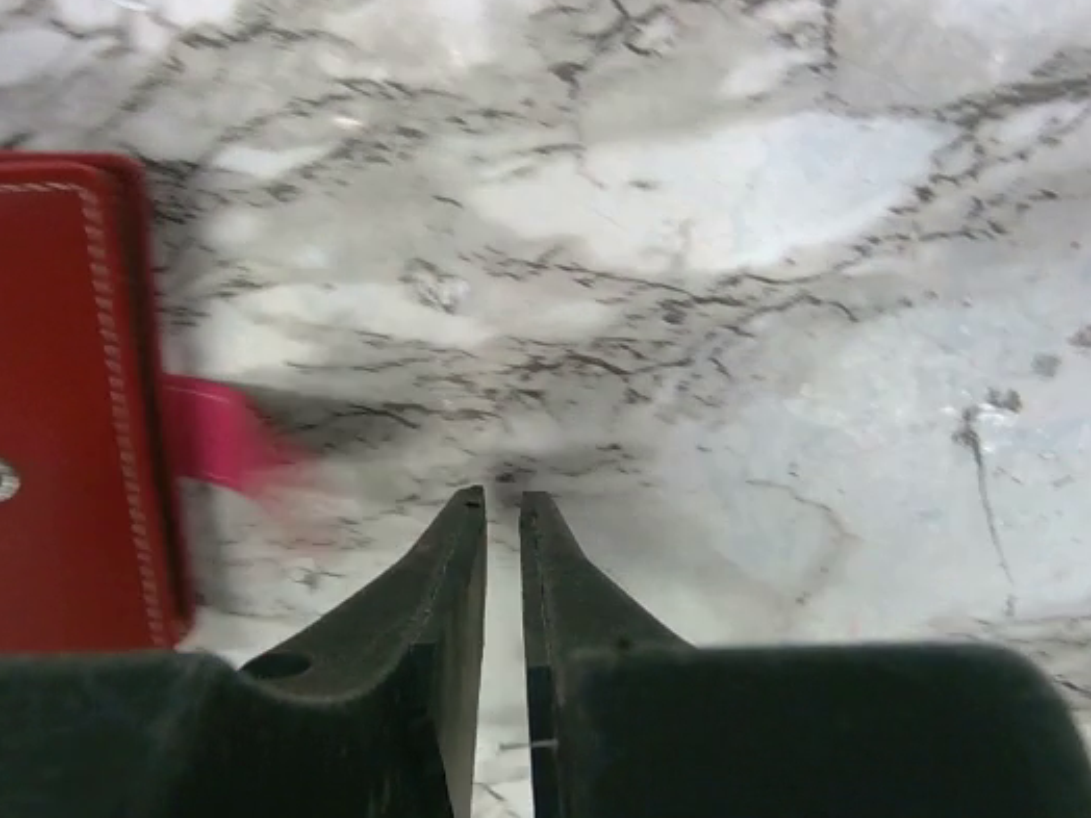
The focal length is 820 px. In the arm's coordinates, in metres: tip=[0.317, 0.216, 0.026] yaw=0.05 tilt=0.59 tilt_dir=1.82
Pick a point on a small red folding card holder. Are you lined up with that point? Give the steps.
Small red folding card holder: pixel (21, 533)
Spot straight below the gripper: (513, 489)
Error right in the picture ~ -0.088 m
Error up in the picture ~ -0.003 m
Picture right, in the arm's axes = (cos(yaw), sin(yaw)) = (cos(0.05), sin(0.05)) = (0.999, 0.050)
Picture up, in the arm's axes = (-sin(yaw), cos(yaw)) = (-0.050, 0.999)
Move = error right * picture right + error up * picture up = -0.088 * (0.999, 0.050) + (-0.003) * (-0.050, 0.999) = (-0.088, -0.007) m
Target = tip + move = (0.317, 0.216) + (-0.088, -0.007) = (0.229, 0.209) m
Length of the move = sqrt((-0.088)**2 + (-0.007)**2) = 0.088 m
Lined up (within 0.02 m)? 0.088 >= 0.02, so no
